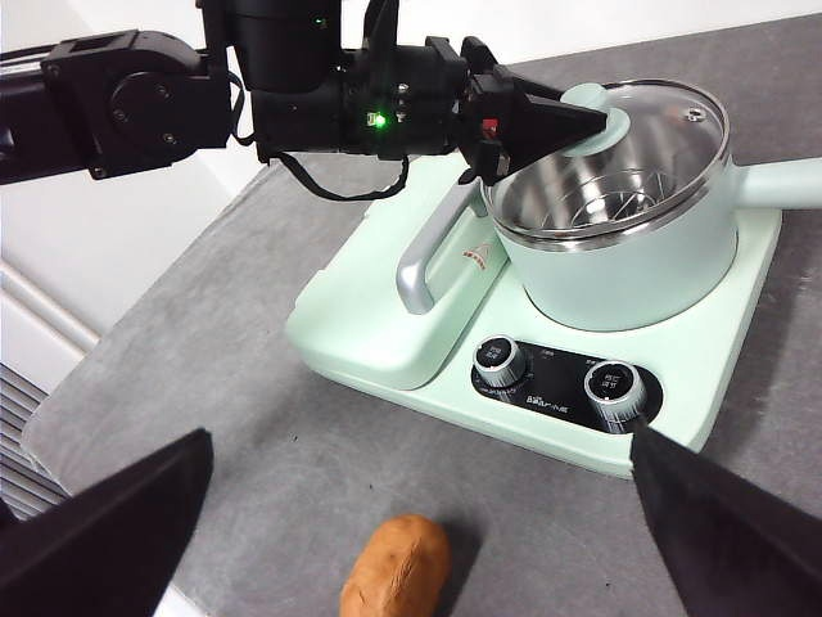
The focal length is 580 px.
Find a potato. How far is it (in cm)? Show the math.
Pixel: (396, 568)
Edge pixels: (353, 565), (450, 565)
Size in pixels = 450 − 353 = 97 px
True size ≈ 6.3 cm
Depth = focal length × true size / size in pixels = 580 × 6.3 / 97 = 37.7 cm
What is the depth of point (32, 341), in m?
1.344
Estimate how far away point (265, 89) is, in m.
0.303
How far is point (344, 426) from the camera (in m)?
0.533
